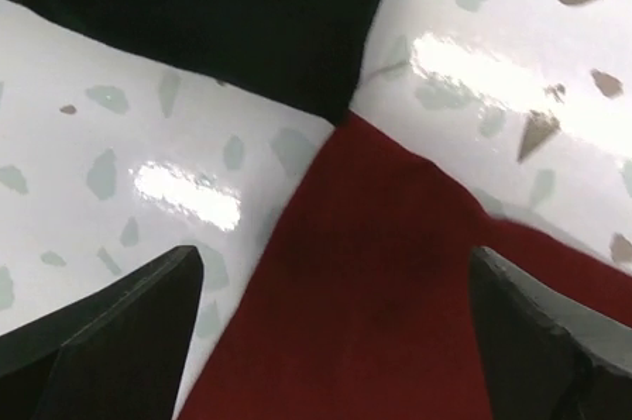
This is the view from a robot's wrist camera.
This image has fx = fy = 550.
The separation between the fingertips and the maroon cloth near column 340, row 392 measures 2.7 inches.
